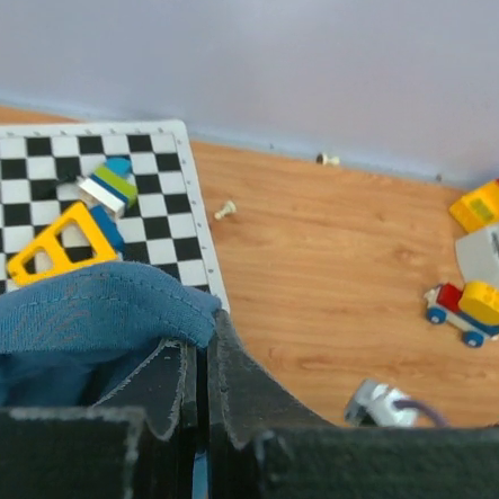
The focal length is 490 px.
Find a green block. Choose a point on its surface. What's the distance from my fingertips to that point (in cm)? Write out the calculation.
Where the fingertips would meet: pixel (203, 317), depth ≈ 14.9 cm
Green block: pixel (124, 187), depth ≈ 67.3 cm
Forward = object depth − fingertip depth = 67.3 − 14.9 = 52.4 cm
Right of the fingertips ≈ -11.4 cm
Down from the fingertips ≈ -11.8 cm
Total distance = √(forward² + right² + down²) = √(52.4² + (-11.4)² + (-11.8)²) = 54.9 cm
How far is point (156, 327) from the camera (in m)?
0.13
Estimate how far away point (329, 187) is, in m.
0.80
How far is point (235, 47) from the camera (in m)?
0.64
